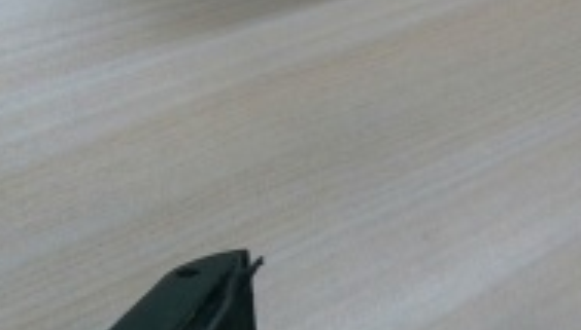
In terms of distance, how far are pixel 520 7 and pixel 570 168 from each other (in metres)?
0.065

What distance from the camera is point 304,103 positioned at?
0.611 feet

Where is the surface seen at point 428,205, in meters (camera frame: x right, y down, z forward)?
(0.035, 0.010, 0.167)

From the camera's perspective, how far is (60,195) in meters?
0.168

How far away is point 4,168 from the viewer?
0.173 meters

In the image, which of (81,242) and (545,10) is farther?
(545,10)

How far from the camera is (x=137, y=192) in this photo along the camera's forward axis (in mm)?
169

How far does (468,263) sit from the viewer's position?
0.157 m

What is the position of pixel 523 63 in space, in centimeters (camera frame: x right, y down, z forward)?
(7.0, -3.1, 19.8)

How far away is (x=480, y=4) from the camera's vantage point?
0.700 feet

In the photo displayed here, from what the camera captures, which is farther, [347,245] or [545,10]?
[545,10]

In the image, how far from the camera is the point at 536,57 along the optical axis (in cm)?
20.0

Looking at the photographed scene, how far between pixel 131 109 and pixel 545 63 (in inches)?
4.66

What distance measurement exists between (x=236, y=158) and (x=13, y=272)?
0.055 meters

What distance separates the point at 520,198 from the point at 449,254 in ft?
0.088

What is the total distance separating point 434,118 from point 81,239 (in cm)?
9.3

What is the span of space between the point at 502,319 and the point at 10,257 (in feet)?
0.358

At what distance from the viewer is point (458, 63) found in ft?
0.647

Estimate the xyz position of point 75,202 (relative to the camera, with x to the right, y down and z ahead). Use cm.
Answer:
(-4.8, 0.9, 16.7)

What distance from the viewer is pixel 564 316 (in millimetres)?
148
